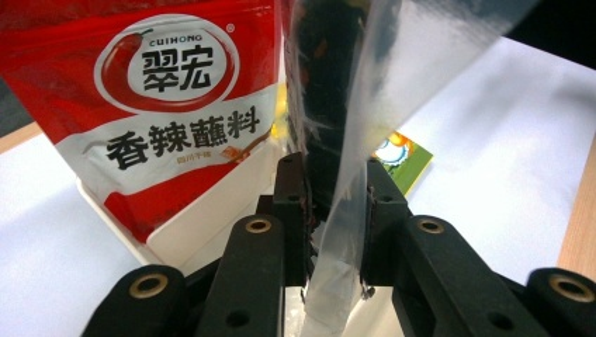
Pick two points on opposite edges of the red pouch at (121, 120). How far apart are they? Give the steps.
Actual size ≈ 15.3 cm
Edge pixels: (37, 120), (271, 120)
Apparent size = 271 − 37 = 234 px
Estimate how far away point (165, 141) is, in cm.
21.4
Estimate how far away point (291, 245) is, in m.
0.081
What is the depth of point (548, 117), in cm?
40.4
